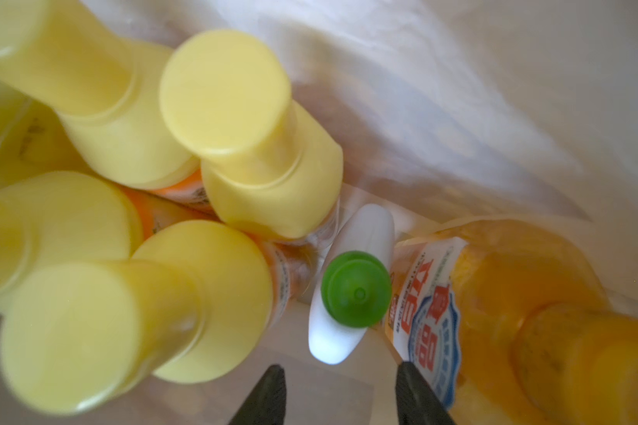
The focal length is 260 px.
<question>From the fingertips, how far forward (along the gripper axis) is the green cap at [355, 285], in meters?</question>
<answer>0.016 meters</answer>
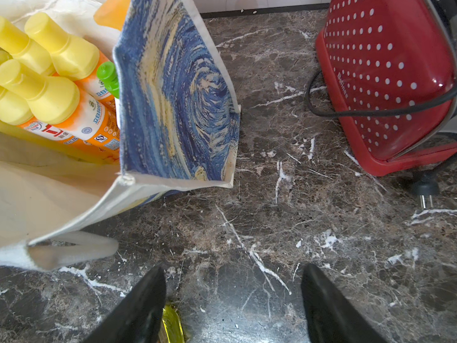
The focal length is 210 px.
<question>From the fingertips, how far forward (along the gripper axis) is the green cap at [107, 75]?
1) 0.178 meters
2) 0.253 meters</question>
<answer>1</answer>
